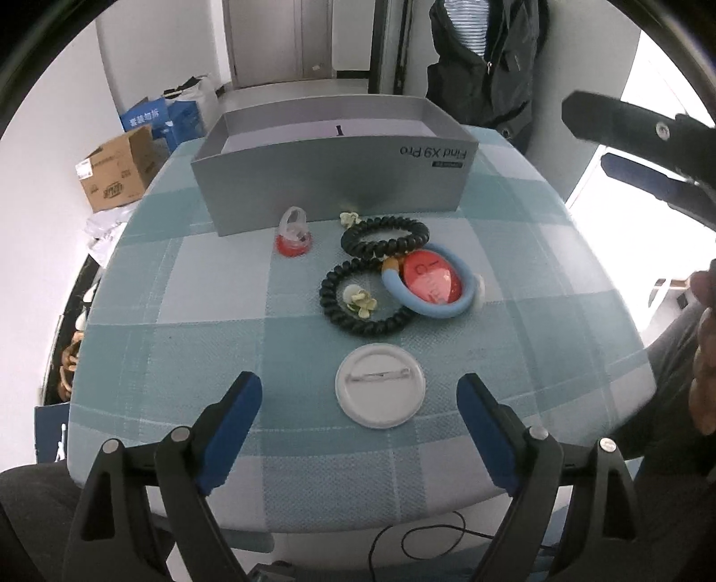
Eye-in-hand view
Now find how far the badge near (379, 386) is from the box near (331, 178).
Answer:
around 0.125 meters
nearer the camera? the badge or the box
Answer:
the badge
Judging by the image, how wide do you think the badge is?
Answer:
around 0.043 meters
